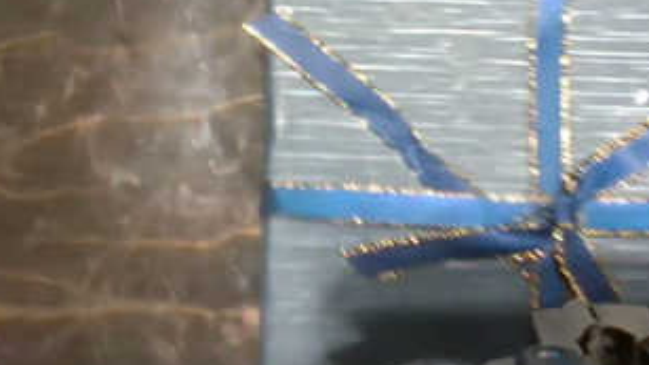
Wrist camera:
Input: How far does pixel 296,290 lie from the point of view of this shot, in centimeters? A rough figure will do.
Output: 26 centimeters
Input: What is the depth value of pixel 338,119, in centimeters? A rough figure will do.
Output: 25 centimeters
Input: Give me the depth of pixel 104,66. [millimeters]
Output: 292 millimeters
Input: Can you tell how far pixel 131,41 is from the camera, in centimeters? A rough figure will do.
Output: 29 centimeters
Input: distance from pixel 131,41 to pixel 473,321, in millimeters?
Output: 131 millimeters
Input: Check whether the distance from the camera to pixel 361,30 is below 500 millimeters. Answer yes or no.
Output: Yes
